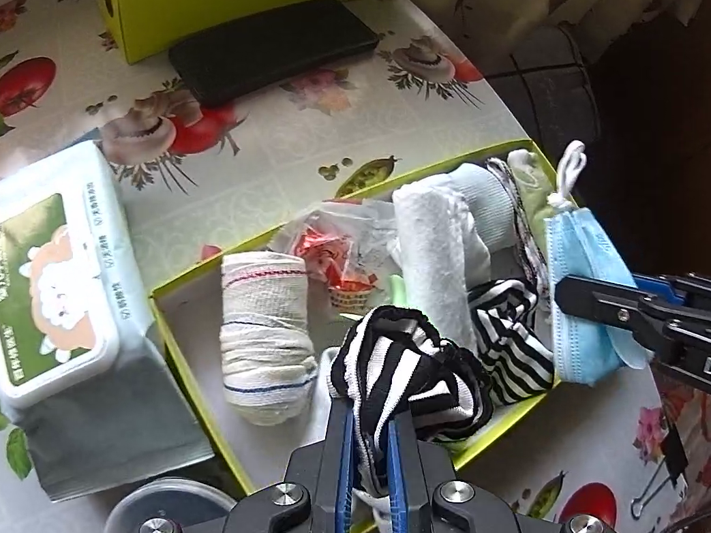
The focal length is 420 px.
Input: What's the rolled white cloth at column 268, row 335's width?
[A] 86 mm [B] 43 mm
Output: B
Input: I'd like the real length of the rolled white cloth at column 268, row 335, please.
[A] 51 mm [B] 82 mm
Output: B
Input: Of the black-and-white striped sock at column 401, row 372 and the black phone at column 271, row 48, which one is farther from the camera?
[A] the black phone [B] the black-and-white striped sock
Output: A
